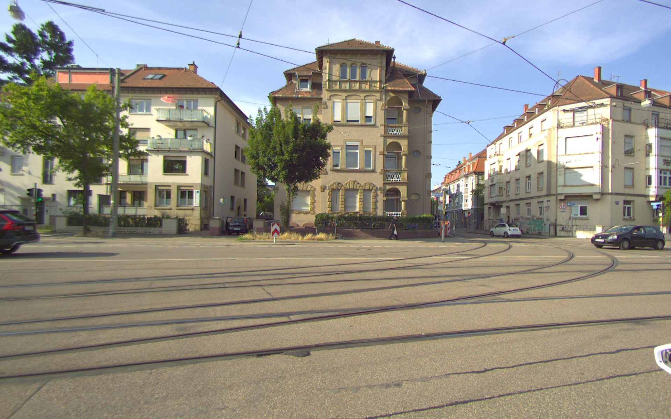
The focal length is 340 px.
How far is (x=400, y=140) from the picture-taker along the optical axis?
100 feet

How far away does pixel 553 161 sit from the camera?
39.2 metres

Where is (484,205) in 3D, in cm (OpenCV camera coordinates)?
(2587, -106, 6086)

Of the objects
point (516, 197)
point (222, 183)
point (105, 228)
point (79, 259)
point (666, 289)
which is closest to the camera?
point (666, 289)

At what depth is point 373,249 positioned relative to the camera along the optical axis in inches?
591

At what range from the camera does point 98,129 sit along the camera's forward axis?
77.8ft

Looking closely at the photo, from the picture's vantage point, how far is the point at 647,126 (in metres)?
37.4

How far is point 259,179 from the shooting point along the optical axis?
5737 cm

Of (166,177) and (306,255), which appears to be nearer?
(306,255)

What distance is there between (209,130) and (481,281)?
30.8 meters

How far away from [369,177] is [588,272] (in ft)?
71.9

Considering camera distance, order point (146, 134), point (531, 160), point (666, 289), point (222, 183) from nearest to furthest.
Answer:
point (666, 289) → point (146, 134) → point (222, 183) → point (531, 160)

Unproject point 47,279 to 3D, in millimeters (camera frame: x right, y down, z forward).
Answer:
(-6192, 1390, 7340)

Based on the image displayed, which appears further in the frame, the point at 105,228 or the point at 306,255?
the point at 105,228

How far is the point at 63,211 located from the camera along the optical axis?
94.0 ft

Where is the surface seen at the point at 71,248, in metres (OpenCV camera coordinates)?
(-9.83, 1.27, 12.70)

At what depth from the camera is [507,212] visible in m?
50.8

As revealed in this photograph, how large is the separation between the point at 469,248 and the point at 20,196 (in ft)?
130

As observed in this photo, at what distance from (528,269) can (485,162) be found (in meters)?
55.4

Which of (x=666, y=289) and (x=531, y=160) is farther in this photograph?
(x=531, y=160)

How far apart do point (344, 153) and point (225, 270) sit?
23.0 m

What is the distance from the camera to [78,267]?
8.74 m

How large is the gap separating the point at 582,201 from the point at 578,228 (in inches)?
222
